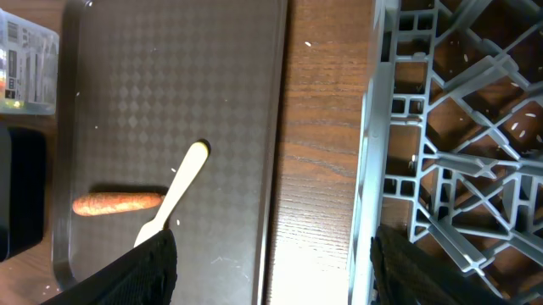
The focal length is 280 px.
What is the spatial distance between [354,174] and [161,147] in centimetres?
21.5

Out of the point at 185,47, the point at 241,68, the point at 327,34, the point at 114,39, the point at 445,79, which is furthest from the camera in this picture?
the point at 114,39

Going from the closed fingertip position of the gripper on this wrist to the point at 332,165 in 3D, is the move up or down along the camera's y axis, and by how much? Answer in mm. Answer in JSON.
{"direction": "up", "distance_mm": 21}

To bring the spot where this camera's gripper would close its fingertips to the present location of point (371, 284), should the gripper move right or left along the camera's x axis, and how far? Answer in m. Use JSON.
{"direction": "right", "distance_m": 0.058}

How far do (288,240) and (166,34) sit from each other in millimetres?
264

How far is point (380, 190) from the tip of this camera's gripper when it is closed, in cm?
8.6

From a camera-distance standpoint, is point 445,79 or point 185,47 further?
point 185,47

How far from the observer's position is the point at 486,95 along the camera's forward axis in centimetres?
21.1

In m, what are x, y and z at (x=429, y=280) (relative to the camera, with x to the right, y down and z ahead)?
(0.036, 0.029, 0.061)

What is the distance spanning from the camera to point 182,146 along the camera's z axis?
1.015 ft

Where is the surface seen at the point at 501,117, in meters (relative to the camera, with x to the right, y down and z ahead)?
(0.169, -0.025, 0.199)

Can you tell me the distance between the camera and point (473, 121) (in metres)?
0.216

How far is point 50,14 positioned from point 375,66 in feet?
1.456

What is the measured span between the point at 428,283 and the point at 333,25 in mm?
243

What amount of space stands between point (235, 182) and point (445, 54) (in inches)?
8.72

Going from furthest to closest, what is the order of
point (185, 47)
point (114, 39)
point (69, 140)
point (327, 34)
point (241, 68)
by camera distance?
1. point (69, 140)
2. point (114, 39)
3. point (185, 47)
4. point (241, 68)
5. point (327, 34)

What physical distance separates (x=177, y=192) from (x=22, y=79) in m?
0.239

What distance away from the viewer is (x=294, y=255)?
27.2cm

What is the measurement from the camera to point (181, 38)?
1.006ft

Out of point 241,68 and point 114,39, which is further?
point 114,39

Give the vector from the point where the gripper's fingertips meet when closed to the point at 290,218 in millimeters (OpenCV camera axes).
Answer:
(22, 31, 177)

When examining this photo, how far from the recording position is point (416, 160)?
0.224 meters

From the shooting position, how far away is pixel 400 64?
0.228 m

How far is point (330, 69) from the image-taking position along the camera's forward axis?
256 millimetres

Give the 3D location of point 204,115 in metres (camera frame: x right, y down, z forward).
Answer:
(-0.071, -0.039, 0.300)

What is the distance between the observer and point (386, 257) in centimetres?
7.7

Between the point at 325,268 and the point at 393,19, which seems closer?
the point at 393,19
